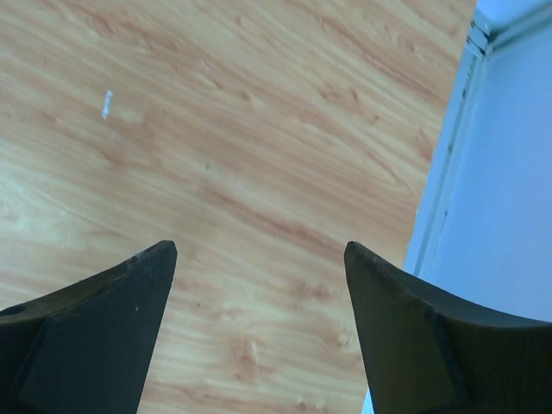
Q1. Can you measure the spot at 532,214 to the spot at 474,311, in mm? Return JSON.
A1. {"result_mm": 420}

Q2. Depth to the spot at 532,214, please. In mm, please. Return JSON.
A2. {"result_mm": 398}

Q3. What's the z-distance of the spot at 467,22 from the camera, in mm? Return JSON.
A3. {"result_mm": 497}

